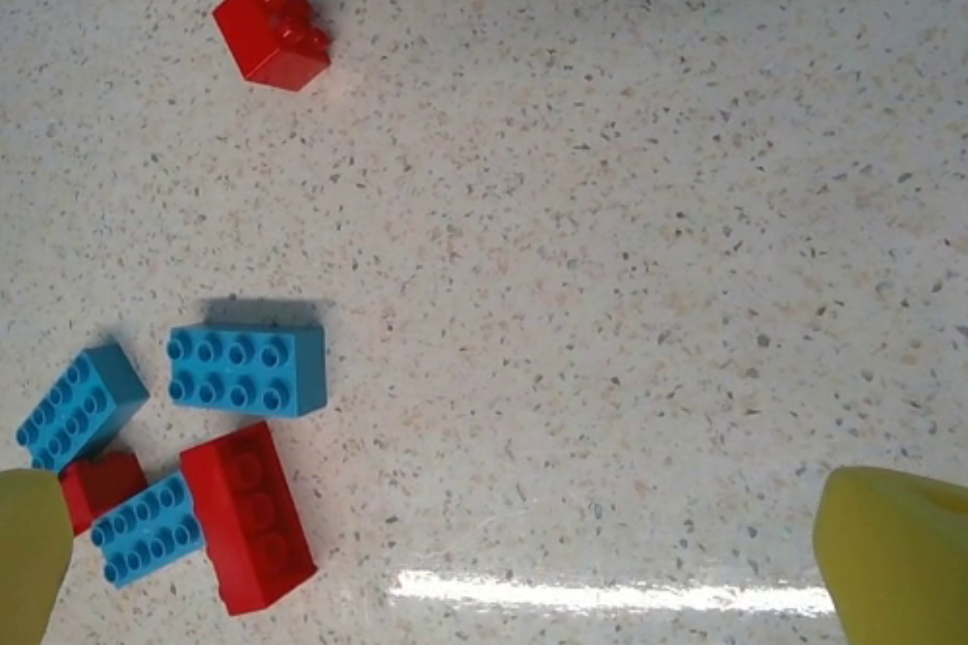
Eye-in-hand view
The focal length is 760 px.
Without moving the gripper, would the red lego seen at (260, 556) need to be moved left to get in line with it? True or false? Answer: false
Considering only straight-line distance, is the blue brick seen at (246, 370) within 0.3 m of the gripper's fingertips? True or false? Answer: true
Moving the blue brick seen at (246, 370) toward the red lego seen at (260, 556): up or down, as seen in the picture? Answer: down
